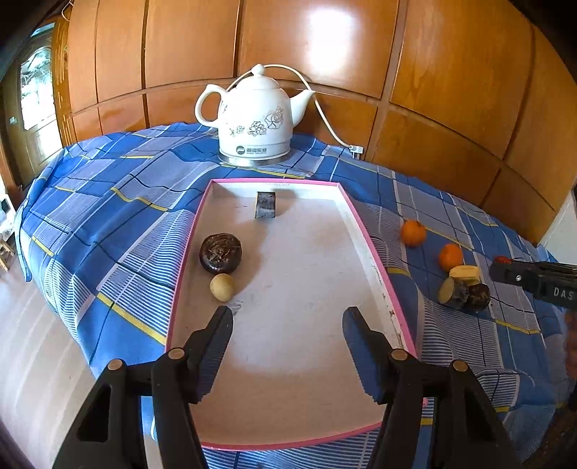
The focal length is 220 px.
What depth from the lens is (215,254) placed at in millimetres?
202

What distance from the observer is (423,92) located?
34.0 cm

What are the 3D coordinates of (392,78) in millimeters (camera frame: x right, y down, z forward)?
(247, -401, 349)

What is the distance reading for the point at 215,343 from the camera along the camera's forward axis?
0.085m

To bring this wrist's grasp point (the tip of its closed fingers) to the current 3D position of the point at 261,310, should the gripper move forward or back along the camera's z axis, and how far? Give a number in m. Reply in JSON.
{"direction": "forward", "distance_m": 0.062}

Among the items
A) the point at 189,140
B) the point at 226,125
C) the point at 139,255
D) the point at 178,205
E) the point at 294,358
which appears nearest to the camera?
the point at 294,358

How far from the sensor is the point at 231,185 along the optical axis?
29.9 centimetres

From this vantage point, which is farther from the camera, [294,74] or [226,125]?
[294,74]

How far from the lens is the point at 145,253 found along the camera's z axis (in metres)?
0.223

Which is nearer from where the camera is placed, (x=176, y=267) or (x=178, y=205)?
(x=176, y=267)

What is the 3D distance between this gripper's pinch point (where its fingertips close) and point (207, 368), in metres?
0.066

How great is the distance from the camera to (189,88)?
1.610ft

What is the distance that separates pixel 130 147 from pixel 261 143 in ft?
1.451

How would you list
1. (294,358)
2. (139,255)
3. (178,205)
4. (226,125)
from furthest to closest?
(226,125) → (178,205) → (139,255) → (294,358)

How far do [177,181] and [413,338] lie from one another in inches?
16.15

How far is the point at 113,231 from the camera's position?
226 mm

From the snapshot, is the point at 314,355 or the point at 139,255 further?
the point at 139,255

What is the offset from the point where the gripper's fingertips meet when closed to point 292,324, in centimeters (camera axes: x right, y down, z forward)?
(0.6, 2.9, 5.5)

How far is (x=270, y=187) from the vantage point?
30.8 centimetres

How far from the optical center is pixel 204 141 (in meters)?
0.447

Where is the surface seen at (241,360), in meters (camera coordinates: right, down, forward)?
(-0.036, 0.087, 0.159)

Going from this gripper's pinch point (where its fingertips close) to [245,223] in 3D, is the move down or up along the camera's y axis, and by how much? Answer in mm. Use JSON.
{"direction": "up", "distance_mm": 70}

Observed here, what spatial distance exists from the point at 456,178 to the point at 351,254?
482 mm

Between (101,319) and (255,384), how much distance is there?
0.171 meters

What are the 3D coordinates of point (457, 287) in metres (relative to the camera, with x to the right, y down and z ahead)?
(0.200, 0.043, 0.200)

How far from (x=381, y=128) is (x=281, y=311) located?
1.653 ft

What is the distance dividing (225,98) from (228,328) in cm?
40.9
